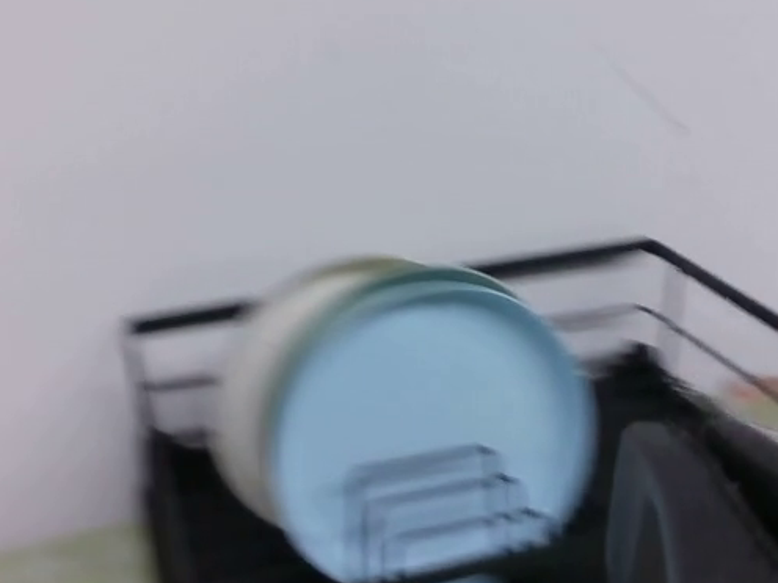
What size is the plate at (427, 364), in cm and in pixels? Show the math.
Actual size ≈ 19.6 cm
Edge pixels: (266, 457), (584, 379)
Size in the image = √((584 − 266)² + (457 − 379)²) = 327 px
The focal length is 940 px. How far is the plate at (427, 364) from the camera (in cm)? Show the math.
Distance from the camera = focal length × actual size ÷ size in the image = 940 × 19.6 ÷ 327 = 56.3 cm
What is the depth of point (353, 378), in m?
0.553
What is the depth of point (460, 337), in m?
0.564
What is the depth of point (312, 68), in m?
0.612
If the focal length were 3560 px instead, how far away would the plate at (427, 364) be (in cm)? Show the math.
Distance from the camera = focal length × actual size ÷ size in the image = 3560 × 19.6 ÷ 327 = 213.4 cm
